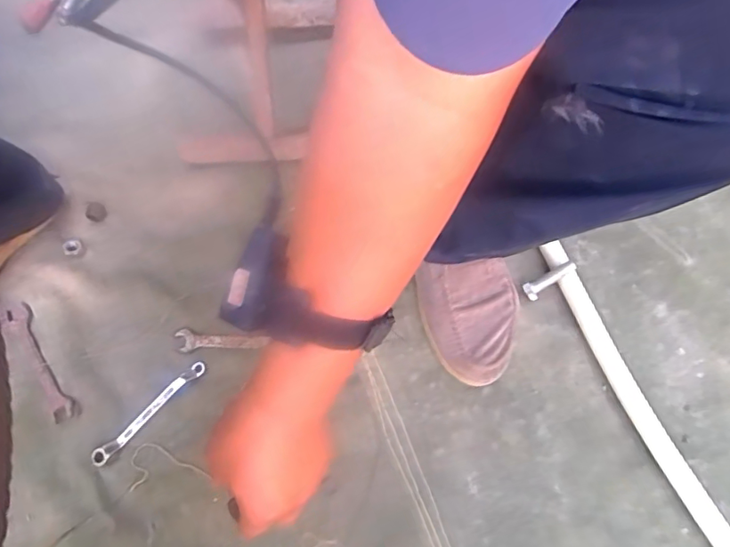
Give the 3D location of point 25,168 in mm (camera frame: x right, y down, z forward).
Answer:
(-371, -114, 564)

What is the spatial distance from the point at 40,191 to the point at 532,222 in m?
0.520

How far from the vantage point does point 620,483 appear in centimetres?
49.3

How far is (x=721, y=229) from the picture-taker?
62.4 cm

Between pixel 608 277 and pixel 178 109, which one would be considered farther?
pixel 178 109

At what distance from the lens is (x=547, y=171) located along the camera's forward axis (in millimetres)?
330

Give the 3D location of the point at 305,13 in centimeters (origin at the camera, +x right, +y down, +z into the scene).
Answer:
(-8.2, -35.4, 74.2)

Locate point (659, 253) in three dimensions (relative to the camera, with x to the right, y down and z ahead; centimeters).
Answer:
(33.1, -2.0, 60.7)

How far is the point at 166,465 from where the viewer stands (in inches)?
19.41

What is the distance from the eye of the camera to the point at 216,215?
61.9 centimetres

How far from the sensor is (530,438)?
51.3 cm

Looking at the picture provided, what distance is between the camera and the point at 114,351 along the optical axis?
1.796 feet

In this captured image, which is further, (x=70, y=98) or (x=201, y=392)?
(x=70, y=98)

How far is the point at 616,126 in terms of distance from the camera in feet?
0.889

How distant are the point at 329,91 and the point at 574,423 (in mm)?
416

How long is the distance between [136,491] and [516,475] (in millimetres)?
368

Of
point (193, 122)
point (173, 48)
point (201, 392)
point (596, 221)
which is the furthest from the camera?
point (173, 48)

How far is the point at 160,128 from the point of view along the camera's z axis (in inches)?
27.22

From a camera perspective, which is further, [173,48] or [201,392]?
[173,48]

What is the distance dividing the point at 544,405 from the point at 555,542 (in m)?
0.128

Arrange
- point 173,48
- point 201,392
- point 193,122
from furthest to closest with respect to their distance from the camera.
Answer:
point 173,48 > point 193,122 > point 201,392

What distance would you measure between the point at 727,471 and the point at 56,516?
2.099ft

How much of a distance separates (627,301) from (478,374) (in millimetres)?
199
